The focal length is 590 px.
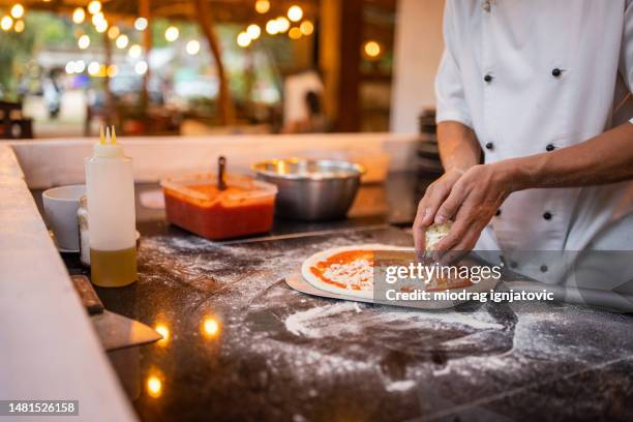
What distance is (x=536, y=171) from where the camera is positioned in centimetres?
132

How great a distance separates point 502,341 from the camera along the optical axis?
110cm

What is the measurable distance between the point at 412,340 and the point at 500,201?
42 centimetres

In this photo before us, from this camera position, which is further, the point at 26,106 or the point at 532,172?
the point at 26,106

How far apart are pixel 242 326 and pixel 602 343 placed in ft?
2.23

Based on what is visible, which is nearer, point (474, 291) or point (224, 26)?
point (474, 291)

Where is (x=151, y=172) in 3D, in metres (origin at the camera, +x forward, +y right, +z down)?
(2.58, -0.72, -0.17)

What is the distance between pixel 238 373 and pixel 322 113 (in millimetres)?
5910

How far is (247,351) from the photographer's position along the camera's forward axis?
1026 millimetres

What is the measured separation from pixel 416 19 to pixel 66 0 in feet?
16.8

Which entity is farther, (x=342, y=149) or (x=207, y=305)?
(x=342, y=149)

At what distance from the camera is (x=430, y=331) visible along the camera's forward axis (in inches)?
44.8

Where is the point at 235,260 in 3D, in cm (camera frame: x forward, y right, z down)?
(158, -22, 13)

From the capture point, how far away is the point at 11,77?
8.89 metres

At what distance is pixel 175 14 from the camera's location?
9328 millimetres

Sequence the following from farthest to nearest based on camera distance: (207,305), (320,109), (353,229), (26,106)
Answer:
(26,106)
(320,109)
(353,229)
(207,305)

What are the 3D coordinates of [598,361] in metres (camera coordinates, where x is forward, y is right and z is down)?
(1.05, 0.50, 0.27)

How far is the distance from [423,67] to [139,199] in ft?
10.2

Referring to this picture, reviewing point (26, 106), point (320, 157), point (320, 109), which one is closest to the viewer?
point (320, 157)

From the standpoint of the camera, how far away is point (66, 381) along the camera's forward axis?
27.0 inches

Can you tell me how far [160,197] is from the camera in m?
2.31

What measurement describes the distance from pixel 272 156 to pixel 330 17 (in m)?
6.53

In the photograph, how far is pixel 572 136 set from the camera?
1507 mm
